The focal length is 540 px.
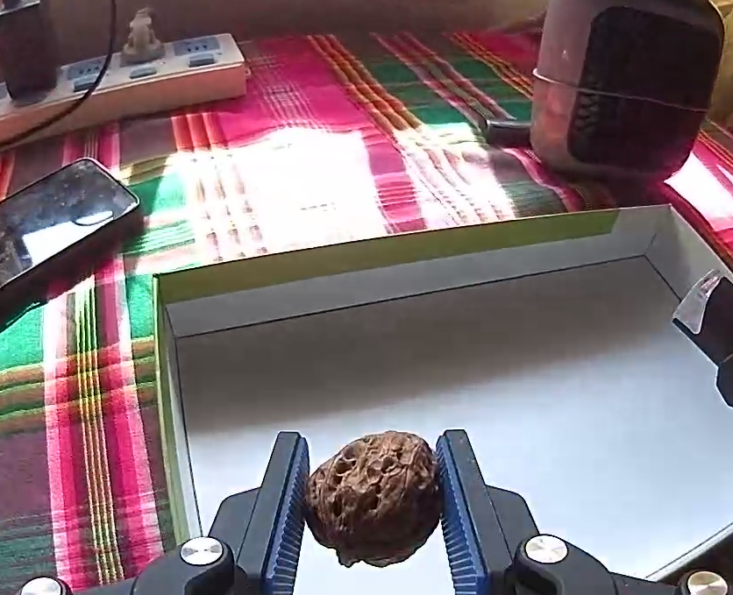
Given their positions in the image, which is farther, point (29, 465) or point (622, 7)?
point (622, 7)

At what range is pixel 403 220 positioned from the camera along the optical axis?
10.44 inches

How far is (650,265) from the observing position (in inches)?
10.06

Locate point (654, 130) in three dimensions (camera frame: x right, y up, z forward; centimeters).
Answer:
(17.0, 10.0, 27.7)

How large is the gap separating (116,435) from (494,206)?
21.3cm

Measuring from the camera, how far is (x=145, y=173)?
28.2 centimetres

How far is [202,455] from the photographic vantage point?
0.556ft

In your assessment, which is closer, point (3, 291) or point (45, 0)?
point (3, 291)

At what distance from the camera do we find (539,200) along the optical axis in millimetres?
286

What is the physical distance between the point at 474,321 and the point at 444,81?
25.7 centimetres

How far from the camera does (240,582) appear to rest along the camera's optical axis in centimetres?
7.0

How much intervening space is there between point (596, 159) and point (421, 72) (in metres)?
0.179

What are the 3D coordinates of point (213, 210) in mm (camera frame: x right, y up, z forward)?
(-76, 43, 260)

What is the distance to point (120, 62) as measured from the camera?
0.337 m

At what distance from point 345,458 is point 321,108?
0.290 m

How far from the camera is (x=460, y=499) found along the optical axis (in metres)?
0.089

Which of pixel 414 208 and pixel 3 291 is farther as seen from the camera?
pixel 414 208

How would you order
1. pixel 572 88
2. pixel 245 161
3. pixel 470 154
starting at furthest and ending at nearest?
pixel 470 154 → pixel 245 161 → pixel 572 88

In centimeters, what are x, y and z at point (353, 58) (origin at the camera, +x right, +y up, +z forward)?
(-1.1, 19.9, 41.8)

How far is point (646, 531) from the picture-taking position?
15.9 cm

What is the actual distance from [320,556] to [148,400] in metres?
0.084

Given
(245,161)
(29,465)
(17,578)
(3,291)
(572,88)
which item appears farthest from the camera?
(245,161)

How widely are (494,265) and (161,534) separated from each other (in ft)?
0.551
